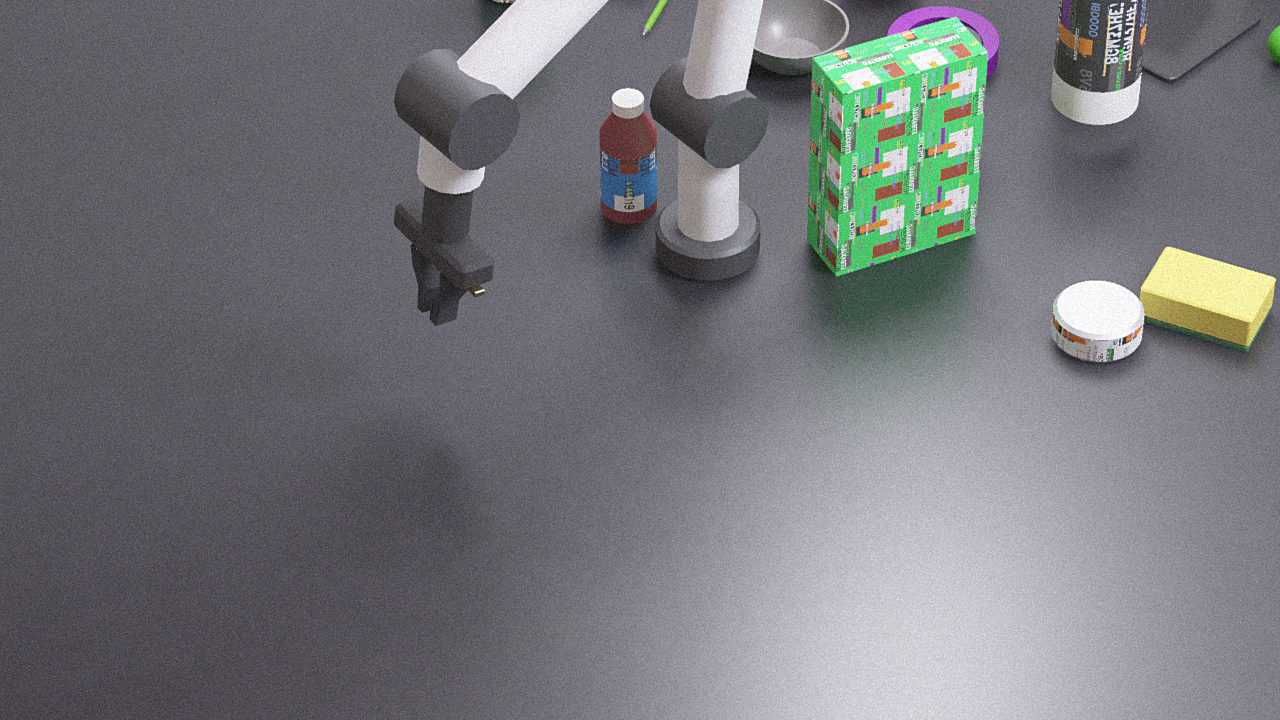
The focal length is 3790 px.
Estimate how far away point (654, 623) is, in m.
3.279
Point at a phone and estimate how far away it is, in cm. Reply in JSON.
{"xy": [1193, 36], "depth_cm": 390.7}
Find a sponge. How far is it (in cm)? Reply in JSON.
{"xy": [1207, 298], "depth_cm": 354.3}
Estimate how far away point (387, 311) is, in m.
3.596
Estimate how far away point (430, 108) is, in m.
3.295
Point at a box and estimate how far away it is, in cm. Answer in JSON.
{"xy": [895, 145], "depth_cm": 355.7}
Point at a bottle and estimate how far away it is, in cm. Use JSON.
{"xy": [628, 160], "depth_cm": 364.2}
